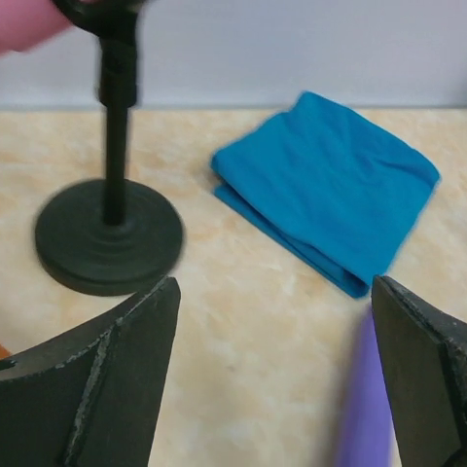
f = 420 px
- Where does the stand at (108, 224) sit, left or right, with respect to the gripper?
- Left.
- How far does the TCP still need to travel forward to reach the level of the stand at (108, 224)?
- Approx. 5.1 in.
